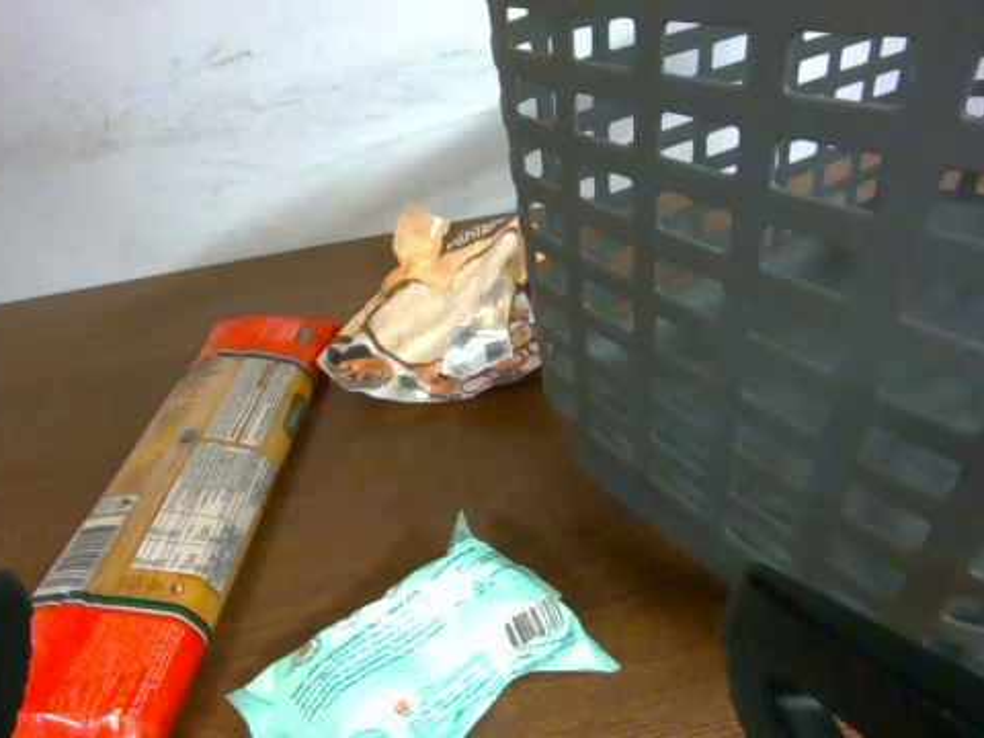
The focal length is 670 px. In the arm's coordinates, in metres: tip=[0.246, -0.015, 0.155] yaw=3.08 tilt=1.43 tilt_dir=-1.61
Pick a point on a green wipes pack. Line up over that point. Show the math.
Green wipes pack: at (408, 667)
Where the gripper would land: below the image
Offset right in the image ≈ -0.013 m
Offset up in the image ≈ 0.074 m
Image right, in the arm's axes = (cos(yaw), sin(yaw)) = (cos(3.08), sin(3.08)) = (-0.998, 0.062)
Image up, in the arm's axes = (-sin(yaw), cos(yaw)) = (-0.062, -0.998)
Move = offset right × image right + offset up × image up = -0.013 × (-0.998, 0.062) + 0.074 × (-0.062, -0.998) = (0.008, -0.075) m
Target = tip + move = (0.246, -0.015) + (0.008, -0.075) = (0.254, -0.090) m
Length of the move = √(0.008² + (-0.075)²) = 0.075 m
Already lined up (within 0.02 m)? 0.075 ≥ 0.02, so no
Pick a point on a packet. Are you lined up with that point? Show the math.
Packet: at (132, 593)
Where the gripper would land: below the image
Offset right in the image ≈ -0.129 m
Offset up in the image ≈ 0.116 m
Image right, in the arm's axes = (cos(yaw), sin(yaw)) = (cos(3.08), sin(3.08)) = (-0.998, 0.062)
Image up, in the arm's axes = (-sin(yaw), cos(yaw)) = (-0.062, -0.998)
Move = offset right × image right + offset up × image up = -0.129 × (-0.998, 0.062) + 0.116 × (-0.062, -0.998) = (0.122, -0.124) m
Target = tip + move = (0.246, -0.015) + (0.122, -0.124) = (0.368, -0.139) m
Length of the move = √(0.122² + (-0.124)²) = 0.174 m
Lined up (within 0.02 m)? 0.174 ≥ 0.02, so no
